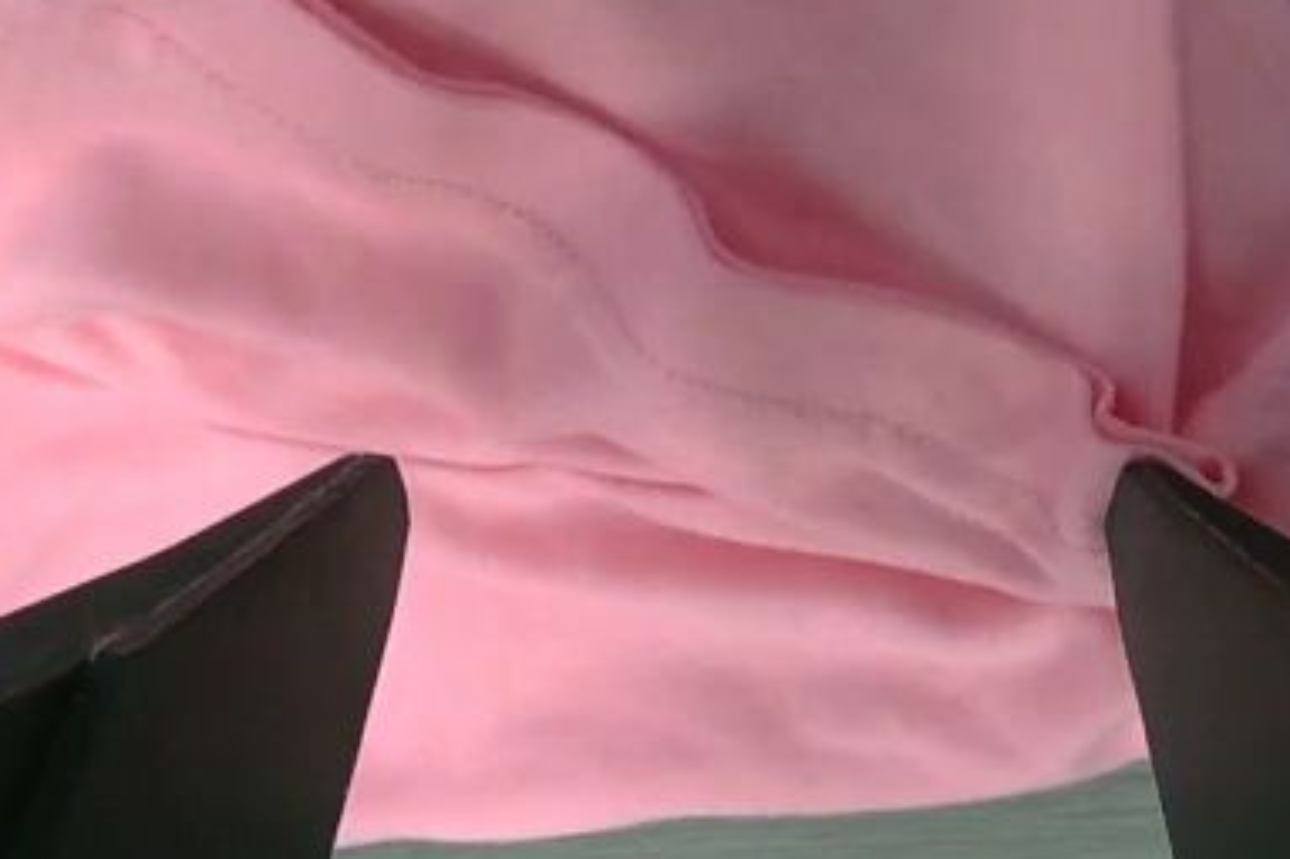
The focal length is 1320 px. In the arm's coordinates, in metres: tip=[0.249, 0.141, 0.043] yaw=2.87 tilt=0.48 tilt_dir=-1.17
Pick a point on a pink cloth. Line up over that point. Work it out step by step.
Pink cloth: pixel (658, 35)
Where the gripper would land: (787, 426)
Offset right in the image ≈ -0.019 m
Offset up in the image ≈ 0.045 m
Image right, in the arm's axes = (cos(yaw), sin(yaw)) = (cos(2.87), sin(2.87)) = (-0.963, 0.268)
Image up, in the arm's axes = (-sin(yaw), cos(yaw)) = (-0.268, -0.963)
Move = offset right × image right + offset up × image up = -0.019 × (-0.963, 0.268) + 0.045 × (-0.268, -0.963) = (0.006, -0.048) m
Goal = tip + move = (0.249, 0.141) + (0.006, -0.048) = (0.255, 0.093) m
Distance to move = √(0.006² + (-0.048)²) = 0.048 m
Lined up before the move (within 0.02 m)? 0.048 ≥ 0.02, so no
